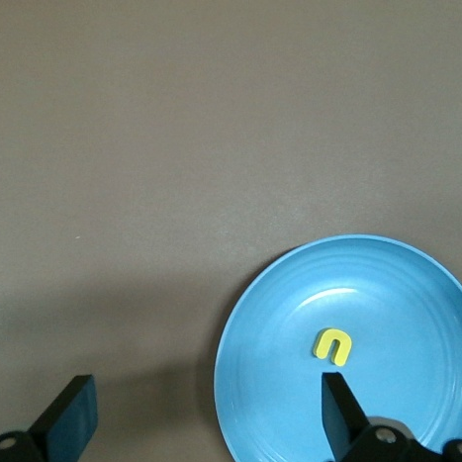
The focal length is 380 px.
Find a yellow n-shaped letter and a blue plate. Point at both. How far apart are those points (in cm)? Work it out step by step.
Yellow n-shaped letter: at (329, 335), depth ≈ 27.0 cm
Blue plate: at (367, 297), depth ≈ 28.0 cm
Difference across the image ≈ 4.0 cm
Depth difference = 28.0 - 27.0 = 1.0 cm
Straight-line distance = √(difference across the image² + depth difference²) = √(4.0² + 1.0²) = 4.1 cm
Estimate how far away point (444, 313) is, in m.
0.275
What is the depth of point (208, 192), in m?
0.284
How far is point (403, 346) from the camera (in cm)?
27.9
